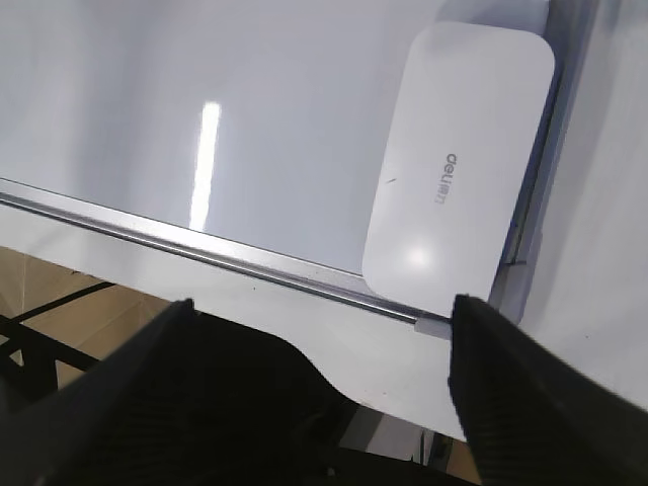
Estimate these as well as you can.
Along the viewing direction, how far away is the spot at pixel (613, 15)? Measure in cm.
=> About 22.9 cm from the camera.
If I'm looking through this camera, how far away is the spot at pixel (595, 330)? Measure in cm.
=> Approximately 25.4 cm.
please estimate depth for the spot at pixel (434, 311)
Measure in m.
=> It's about 0.242 m away.
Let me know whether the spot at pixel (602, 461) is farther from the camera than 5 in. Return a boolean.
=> false
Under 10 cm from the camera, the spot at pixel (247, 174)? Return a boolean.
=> false
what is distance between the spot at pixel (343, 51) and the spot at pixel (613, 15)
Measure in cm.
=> Estimated: 12.7 cm.
